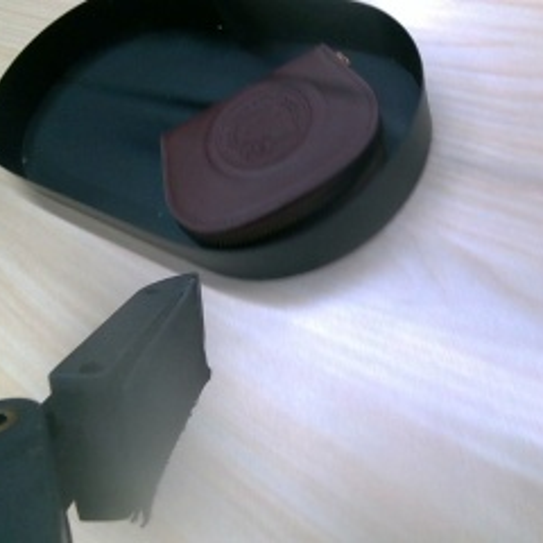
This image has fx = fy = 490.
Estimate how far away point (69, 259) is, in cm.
27.2
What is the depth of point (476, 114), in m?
0.234
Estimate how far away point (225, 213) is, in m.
0.215
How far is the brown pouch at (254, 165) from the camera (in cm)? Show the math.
Physical size ≈ 10.5 cm
Edge pixels: (172, 213), (374, 97)
Size in the image = √((374 − 172)² + (213 − 97)²) = 233 px
Distance from the camera = focal length × physical size ÷ size in the image = 490 × 10.5 ÷ 233 = 22.1 cm
